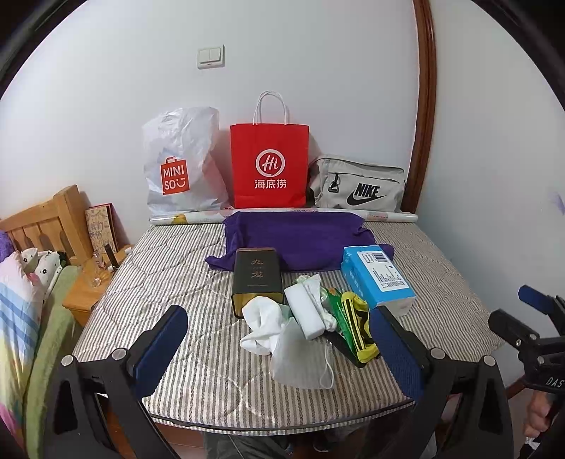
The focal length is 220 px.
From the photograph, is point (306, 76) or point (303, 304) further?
point (306, 76)

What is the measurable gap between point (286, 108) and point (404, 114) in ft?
1.57

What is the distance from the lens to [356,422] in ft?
0.71

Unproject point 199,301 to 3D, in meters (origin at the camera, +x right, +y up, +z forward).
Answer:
(-0.147, -0.104, 0.374)

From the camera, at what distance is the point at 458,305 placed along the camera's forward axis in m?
0.35

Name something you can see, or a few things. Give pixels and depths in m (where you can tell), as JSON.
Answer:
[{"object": "grey Nike bag", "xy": [358, 185], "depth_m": 0.640}, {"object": "dark tin box", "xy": [258, 280], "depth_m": 0.334}, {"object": "wooden nightstand", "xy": [88, 286]}, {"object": "white sock", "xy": [263, 326], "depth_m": 0.277}, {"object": "rolled paper", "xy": [388, 215], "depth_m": 0.656}, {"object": "yellow-and-black pouch", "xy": [360, 328], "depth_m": 0.279}]

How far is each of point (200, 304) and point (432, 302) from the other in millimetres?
473

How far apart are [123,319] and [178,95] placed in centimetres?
67.5

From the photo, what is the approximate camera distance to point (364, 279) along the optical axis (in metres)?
0.35

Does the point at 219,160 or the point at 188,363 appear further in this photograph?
the point at 219,160

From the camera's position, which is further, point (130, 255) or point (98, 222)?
point (98, 222)

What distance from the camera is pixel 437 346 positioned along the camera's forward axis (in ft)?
0.93

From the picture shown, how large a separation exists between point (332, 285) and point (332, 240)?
0.531ft

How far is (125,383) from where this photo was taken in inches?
1.87

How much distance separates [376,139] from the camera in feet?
2.29

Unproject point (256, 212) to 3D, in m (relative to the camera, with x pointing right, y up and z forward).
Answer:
(-0.063, 0.091, 0.599)

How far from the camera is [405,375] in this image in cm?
6.4

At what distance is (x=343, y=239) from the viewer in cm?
55.6
